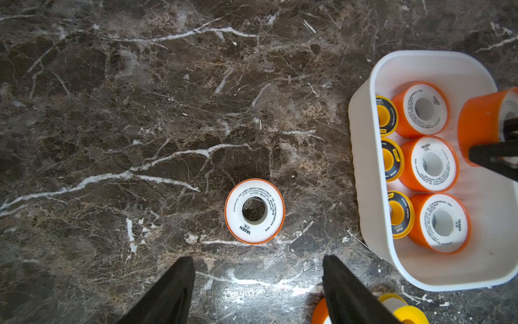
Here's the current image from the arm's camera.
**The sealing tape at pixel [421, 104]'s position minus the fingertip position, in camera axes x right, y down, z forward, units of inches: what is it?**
9.1, -5.0, 6.2

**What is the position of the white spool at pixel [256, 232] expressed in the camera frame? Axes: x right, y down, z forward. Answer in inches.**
0.0, 3.0, 8.4

